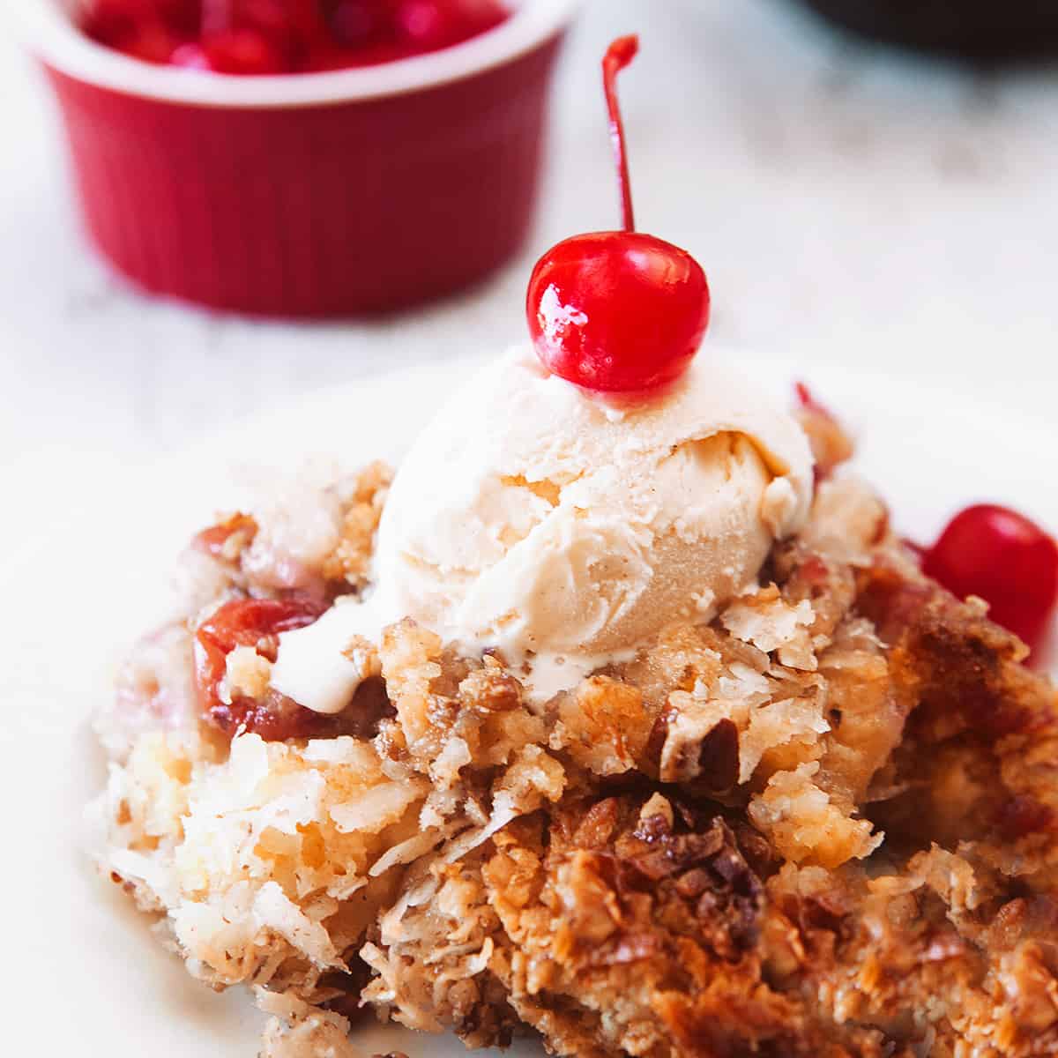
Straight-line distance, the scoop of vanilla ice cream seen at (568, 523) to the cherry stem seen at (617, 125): five centimetres.
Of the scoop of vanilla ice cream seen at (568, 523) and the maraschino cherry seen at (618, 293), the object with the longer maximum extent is the scoop of vanilla ice cream.
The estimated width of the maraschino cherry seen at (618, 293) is two centimetres.
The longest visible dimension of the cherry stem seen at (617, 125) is two centimetres.
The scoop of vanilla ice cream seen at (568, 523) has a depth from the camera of twenty-six centimetres.
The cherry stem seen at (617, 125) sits twenty-seven centimetres from the camera.
